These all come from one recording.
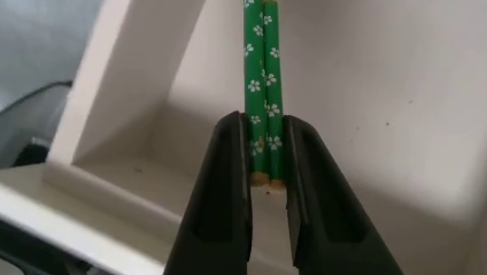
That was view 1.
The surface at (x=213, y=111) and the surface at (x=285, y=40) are 10.1 cm apart.
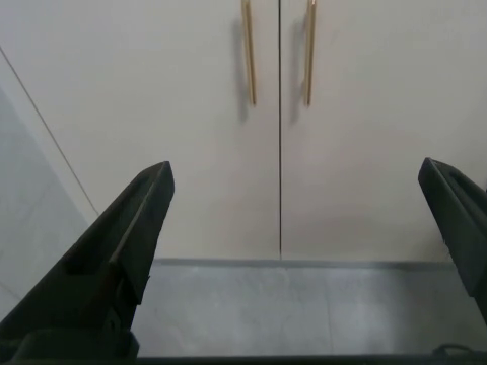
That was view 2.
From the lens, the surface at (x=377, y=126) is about 54.1 cm away.
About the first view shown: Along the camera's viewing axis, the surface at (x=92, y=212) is 23.9 cm out.
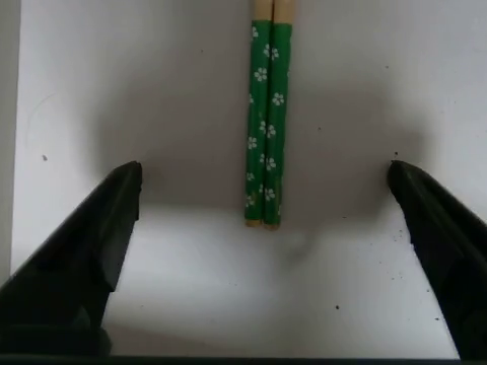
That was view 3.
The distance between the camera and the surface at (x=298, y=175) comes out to 14.3 cm.
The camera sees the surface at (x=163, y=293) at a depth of 15.8 cm.
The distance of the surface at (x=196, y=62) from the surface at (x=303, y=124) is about 5.1 cm.
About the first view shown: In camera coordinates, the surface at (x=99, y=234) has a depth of 21.8 cm.
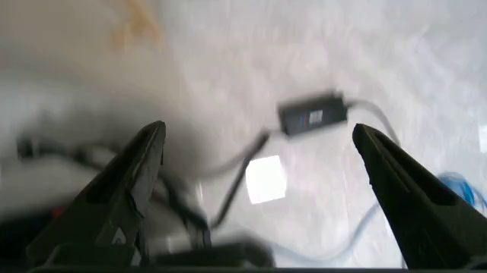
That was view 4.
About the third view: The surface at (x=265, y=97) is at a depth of 13.1 cm.
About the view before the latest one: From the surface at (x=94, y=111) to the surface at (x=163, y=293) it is 8.8 cm.
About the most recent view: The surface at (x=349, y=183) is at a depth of 82.8 cm.
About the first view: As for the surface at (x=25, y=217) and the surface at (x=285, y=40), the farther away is the surface at (x=285, y=40).
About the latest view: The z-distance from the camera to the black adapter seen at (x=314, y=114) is 75.2 cm.
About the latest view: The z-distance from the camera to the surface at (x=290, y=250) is 84.9 cm.
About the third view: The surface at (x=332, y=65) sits 13.4 cm from the camera.
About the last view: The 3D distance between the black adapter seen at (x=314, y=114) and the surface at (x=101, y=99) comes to 63.2 cm.
